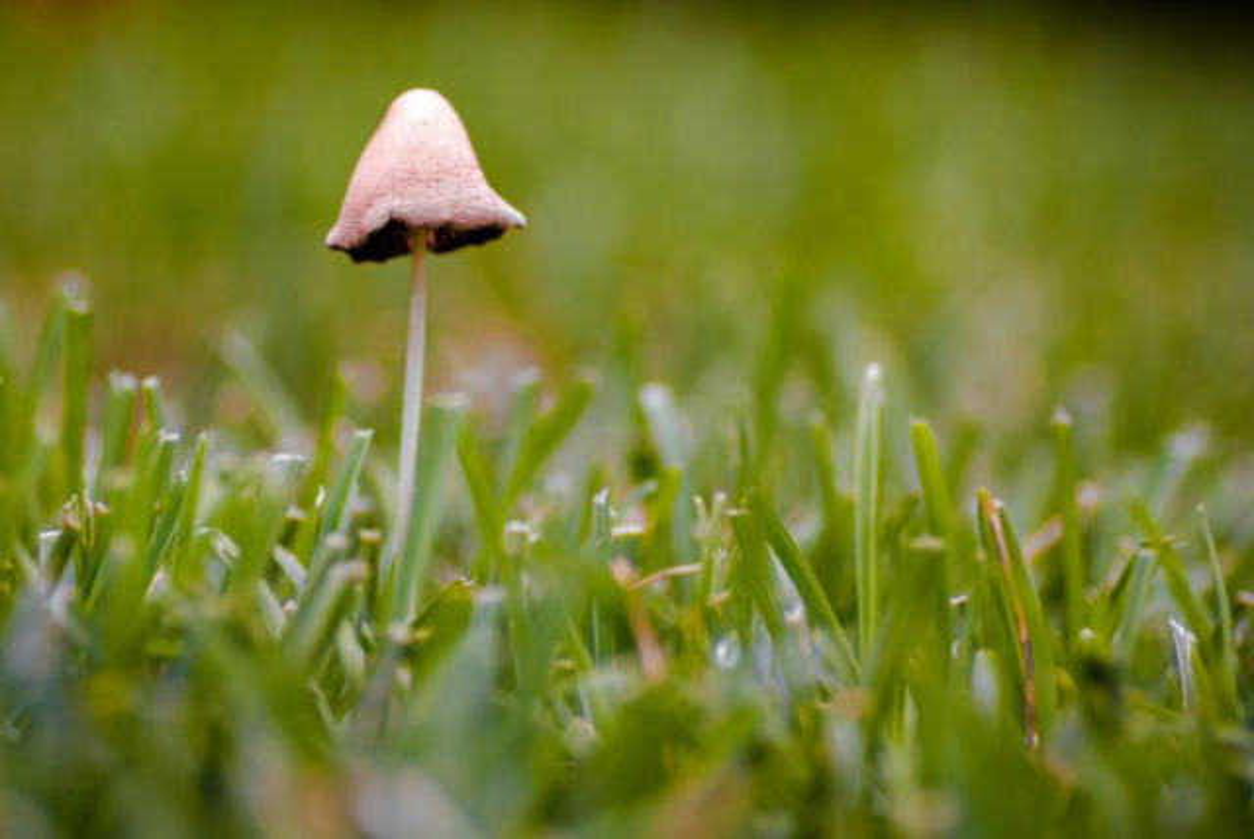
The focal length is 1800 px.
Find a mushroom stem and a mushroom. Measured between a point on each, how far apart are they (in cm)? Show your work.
Mushroom stem: pixel (412, 391), depth ≈ 24.5 cm
Mushroom: pixel (418, 220), depth ≈ 22.6 cm
Offset across the image ≈ 2.1 cm
Depth offset = 24.5 − 22.6 = 1.9 cm
Total distance = √(offset across the image² + depth offset²) = √(2.1² + 1.9²) = 2.8 cm
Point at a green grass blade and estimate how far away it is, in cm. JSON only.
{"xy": [867, 506], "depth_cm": 26.6}
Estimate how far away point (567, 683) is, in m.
0.242
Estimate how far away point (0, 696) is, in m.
0.216
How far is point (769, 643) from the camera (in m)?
0.248
